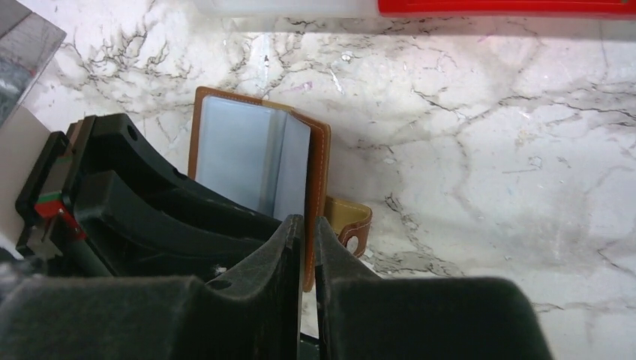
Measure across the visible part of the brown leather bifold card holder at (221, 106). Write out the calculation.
Real size ~ 17.8 cm
Opposite edges: (197, 89), (362, 253)
Size in pixels = sqrt((362 - 197)**2 + (253 - 89)**2) = 233 px
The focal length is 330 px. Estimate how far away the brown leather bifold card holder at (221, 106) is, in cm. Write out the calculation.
Distance = focal length * real size / size in pixels = 330 * 17.8 / 233 = 25.2 cm
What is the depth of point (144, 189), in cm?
15.8
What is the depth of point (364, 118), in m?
0.216
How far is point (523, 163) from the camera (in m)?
0.186
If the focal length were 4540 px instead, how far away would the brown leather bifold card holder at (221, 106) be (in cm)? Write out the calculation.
Distance = focal length * real size / size in pixels = 4540 * 17.8 / 233 = 346.8 cm
